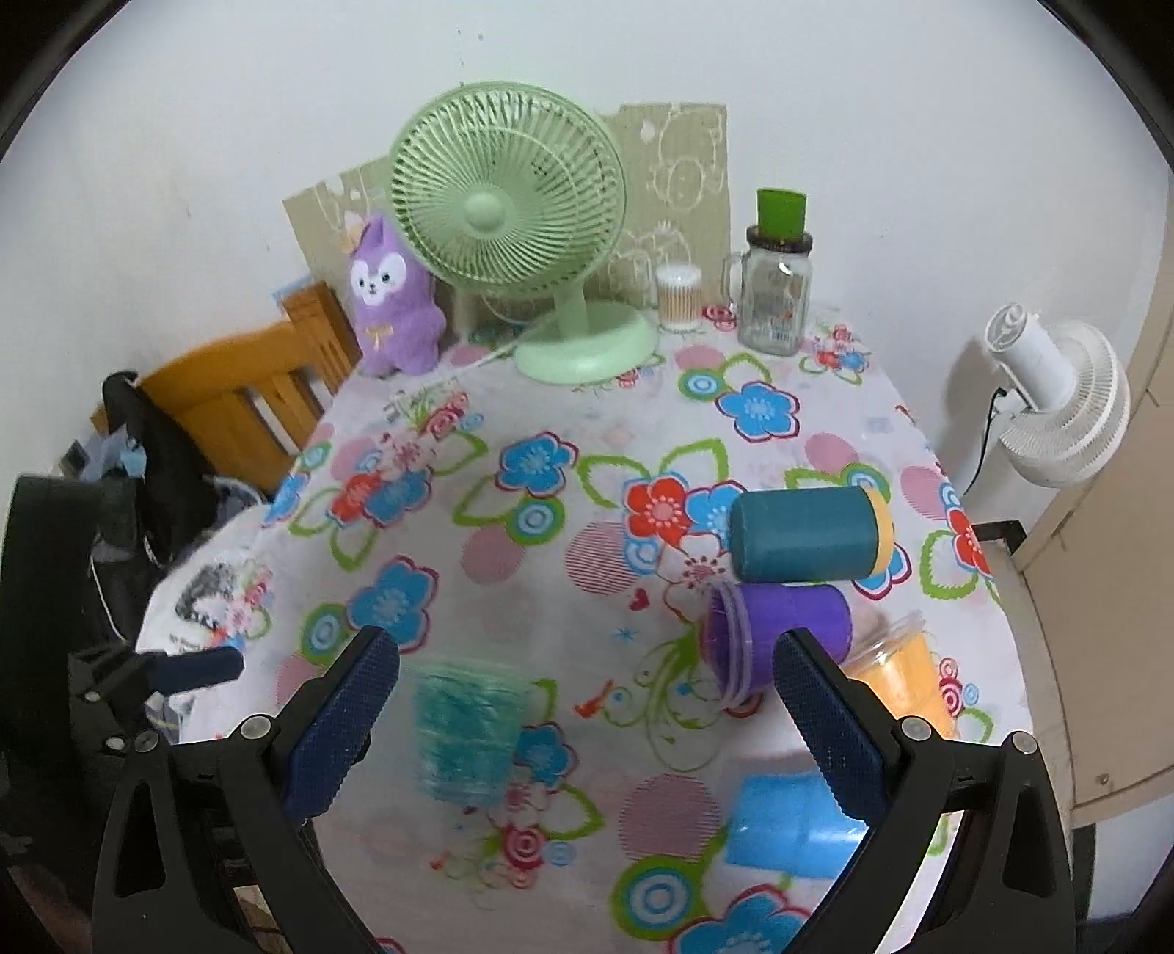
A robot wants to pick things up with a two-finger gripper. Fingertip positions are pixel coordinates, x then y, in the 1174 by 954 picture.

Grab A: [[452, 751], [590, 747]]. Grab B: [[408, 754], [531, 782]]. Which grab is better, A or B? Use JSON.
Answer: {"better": "B", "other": "finger_hits_object"}

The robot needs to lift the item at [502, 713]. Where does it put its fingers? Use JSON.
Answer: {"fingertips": [[409, 728], [531, 758]]}

